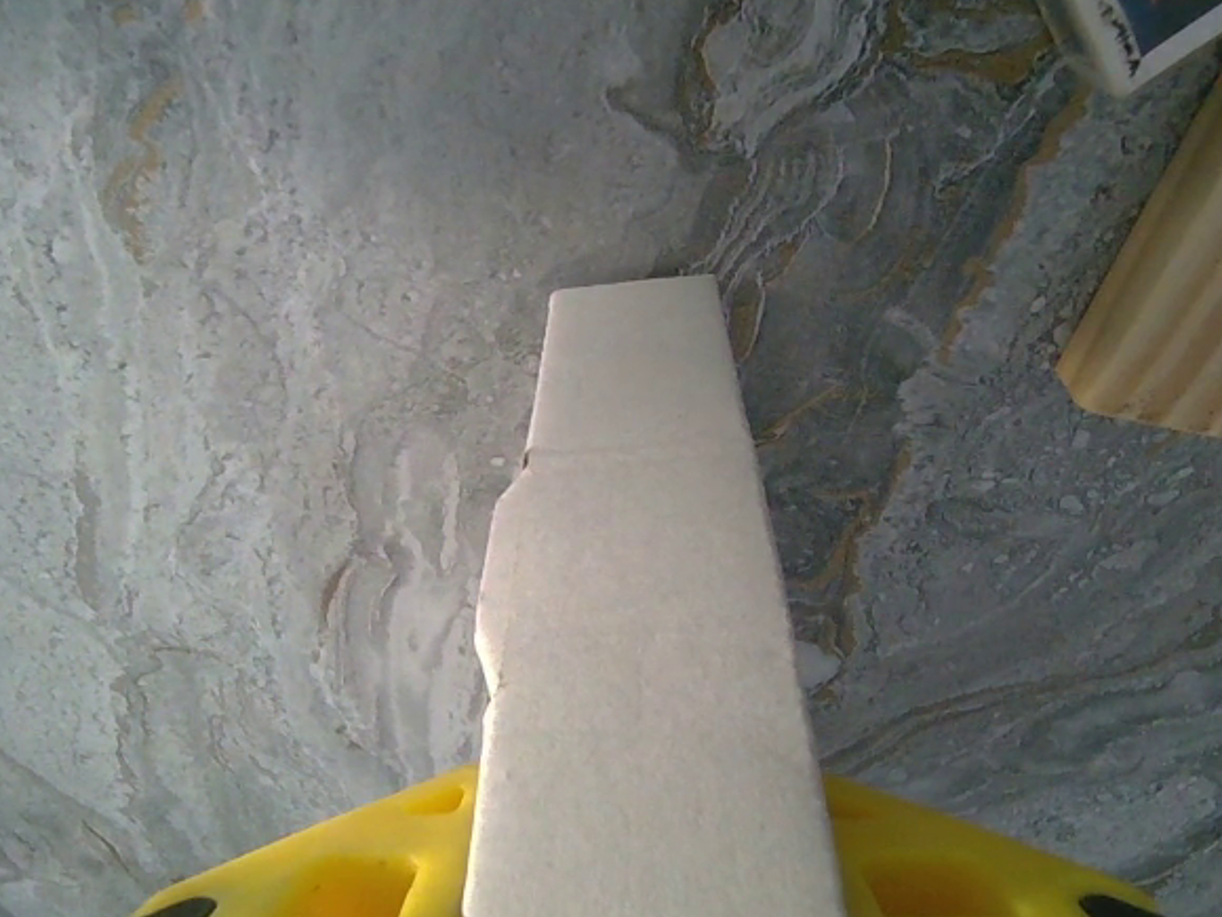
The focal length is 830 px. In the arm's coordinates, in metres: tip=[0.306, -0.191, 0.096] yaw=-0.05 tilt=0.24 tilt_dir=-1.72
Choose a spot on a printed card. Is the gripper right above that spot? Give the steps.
Printed card: at (1153, 28)
Where the gripper would land: (646, 403)
Error right in the image ≈ 0.060 m
Error up in the image ≈ 0.066 m
Image right, in the arm's axes = (cos(yaw), sin(yaw)) = (cos(-0.05), sin(-0.05)) = (0.999, -0.050)
Image up, in the arm's axes = (-sin(yaw), cos(yaw)) = (0.050, 0.999)
Move = error right × image right + error up × image up = 0.060 × (0.999, -0.050) + 0.066 × (0.050, 0.999) = (0.063, 0.063) m
Target = tip + move = (0.306, -0.191) + (0.063, 0.063) = (0.369, -0.128) m
Distance to move = √(0.063² + 0.063²) = 0.089 m
Lined up (within 0.02 m)? 0.089 ≥ 0.02, so no
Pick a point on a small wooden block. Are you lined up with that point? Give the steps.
Small wooden block: at (1195, 285)
Where the gripper would land: (646, 403)
Error right in the image ≈ 0.080 m
Error up in the image ≈ 0.032 m
Image right, in the arm's axes = (cos(yaw), sin(yaw)) = (cos(-0.05), sin(-0.05)) = (0.999, -0.050)
Image up, in the arm's axes = (-sin(yaw), cos(yaw)) = (0.050, 0.999)
Move = error right × image right + error up × image up = 0.080 × (0.999, -0.050) + 0.032 × (0.050, 0.999) = (0.082, 0.028) m
Target = tip + move = (0.306, -0.191) + (0.082, 0.028) = (0.388, -0.163) m
Distance to move = √(0.082² + 0.028²) = 0.087 m
Lined up (within 0.02 m)? 0.087 ≥ 0.02, so no
